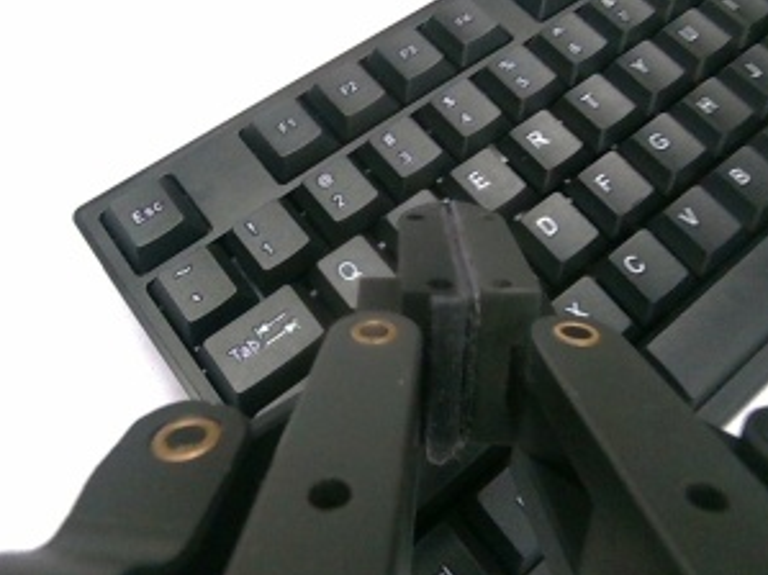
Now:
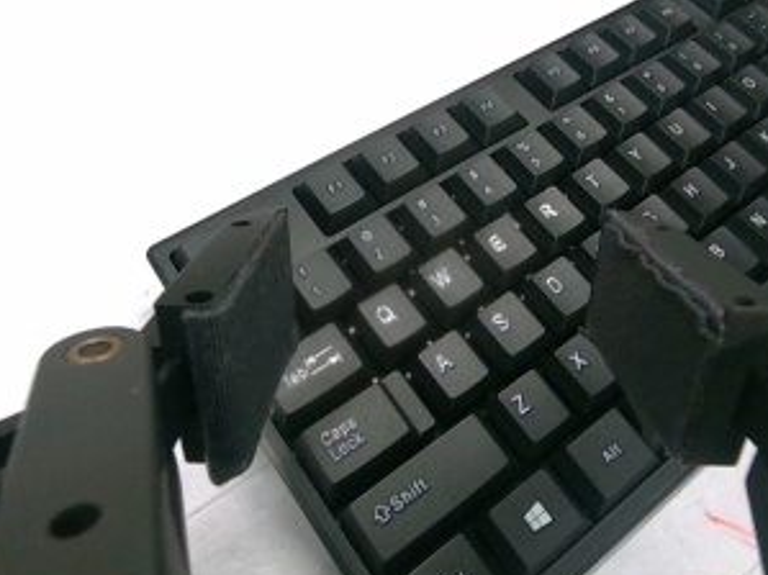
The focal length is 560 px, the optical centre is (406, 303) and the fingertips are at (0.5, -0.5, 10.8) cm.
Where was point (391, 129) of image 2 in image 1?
[351, 55]
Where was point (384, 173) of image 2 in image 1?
[343, 106]
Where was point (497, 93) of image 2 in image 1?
[475, 4]
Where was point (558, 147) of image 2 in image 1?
[549, 64]
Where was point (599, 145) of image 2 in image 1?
[598, 57]
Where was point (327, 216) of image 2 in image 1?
[279, 161]
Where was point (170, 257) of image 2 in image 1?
[100, 221]
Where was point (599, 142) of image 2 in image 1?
[598, 54]
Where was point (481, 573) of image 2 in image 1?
[473, 568]
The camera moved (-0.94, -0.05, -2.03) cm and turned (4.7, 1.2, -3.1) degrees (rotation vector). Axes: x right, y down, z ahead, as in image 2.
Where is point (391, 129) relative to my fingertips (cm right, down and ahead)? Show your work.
In image 1: (351, 55)
Lens distortion: small
Corrected for the turn = (351, 55) rotated by (-4.7, -1.2, 3.1) degrees = (353, 105)
Shift in x = 353 - 391 = -38 px
Pixels from centre = 353 - 406 = -53 px
Depth = (focal length × move right - pixels from centre × move ahead) / shift = (560 × (-0.94) - (-53) × (-2.03)) / (-38) = (-526.4 - 107.59) / (-38) = -633.99 / (-38) = 16.7 cm
Right of the camera = (x - centre x) × depth / focal length = (391 - 406) × 16.7 / 560 = -0.4 cm
Down from the camera = (y - centre y) × depth / focal length = (129 - 303) × 16.7 / 560 = -5.2 cm
From the fingertips = (right, down, depth) - fingertips = (-0.4, -5.2, 16.7) - (0.5, -0.5, 10.8) = (-0.9, -4.7, 5.9) cm
Between the fingers? no
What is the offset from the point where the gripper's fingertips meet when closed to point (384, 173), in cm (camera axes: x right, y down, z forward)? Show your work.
In image 1: (343, 106)
Lens distortion: small
Corrected for the turn = (343, 106) rotated by (-4.7, -1.2, 3.1) degrees = (342, 153)
Shift in x = 342 - 384 = -42 px
Pixels from centre = 342 - 406 = -64 px
Depth = (focal length × move right - pixels from centre × move ahead) / shift = (560 × (-0.94) - (-64) × (-2.03)) / (-42) = (-526.4 - 129.92) / (-42) = -656.32 / (-42) = 15.6 cm
Right of the camera = (x - centre x) × depth / focal length = (384 - 406) × 15.6 / 560 = -0.6 cm
Down from the camera = (y - centre y) × depth / focal length = (173 - 303) × 15.6 / 560 = -3.6 cm
From the fingertips = (right, down, depth) - fingertips = (-0.6, -3.6, 15.6) - (0.5, -0.5, 10.8) = (-1.1, -3.1, 4.8) cm
Between the fingers? no
